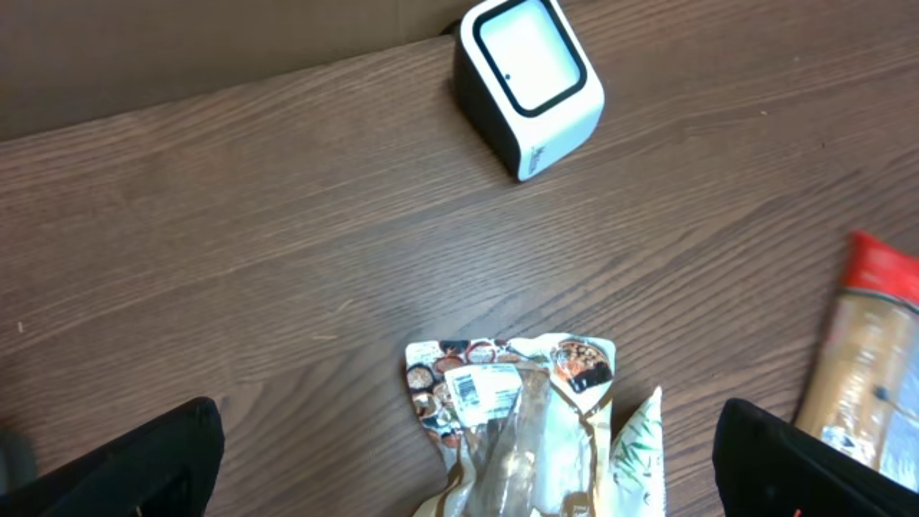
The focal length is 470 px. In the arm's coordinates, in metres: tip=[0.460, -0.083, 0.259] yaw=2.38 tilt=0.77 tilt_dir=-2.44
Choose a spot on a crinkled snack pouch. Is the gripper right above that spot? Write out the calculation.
Crinkled snack pouch: pixel (524, 422)
Spot straight below the gripper: (423, 414)
Offset right in the picture ≈ 0.066 m
Offset up in the picture ≈ -0.004 m
Picture right, in the arm's axes = (cos(yaw), sin(yaw)) = (cos(2.38), sin(2.38)) = (-0.724, 0.690)
Picture up, in the arm's axes = (-sin(yaw), cos(yaw)) = (-0.690, -0.724)
Move = offset right × picture right + offset up × picture up = 0.066 × (-0.724, 0.690) + (-0.004) × (-0.690, -0.724) = (-0.045, 0.048) m
Target = tip + move = (0.460, -0.083) + (-0.045, 0.048) = (0.415, -0.035) m
Distance to move = √((-0.045)² + 0.048²) = 0.066 m
Lined up (within 0.02 m)? 0.066 ≥ 0.02, so no
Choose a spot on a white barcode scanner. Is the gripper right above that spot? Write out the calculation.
White barcode scanner: pixel (530, 79)
Spot straight below the gripper: (423, 414)
Offset right in the picture ≈ 0.072 m
Offset up in the picture ≈ 0.241 m
Picture right, in the arm's axes = (cos(yaw), sin(yaw)) = (cos(2.38), sin(2.38)) = (-0.724, 0.690)
Picture up, in the arm's axes = (-sin(yaw), cos(yaw)) = (-0.690, -0.724)
Move = offset right × picture right + offset up × picture up = 0.072 × (-0.724, 0.690) + 0.241 × (-0.690, -0.724) = (-0.218, -0.125) m
Target = tip + move = (0.460, -0.083) + (-0.218, -0.125) = (0.242, -0.208) m
Distance to move = √((-0.218)² + (-0.125)²) = 0.251 m
Lined up (within 0.02 m)? 0.251 ≥ 0.02, so no
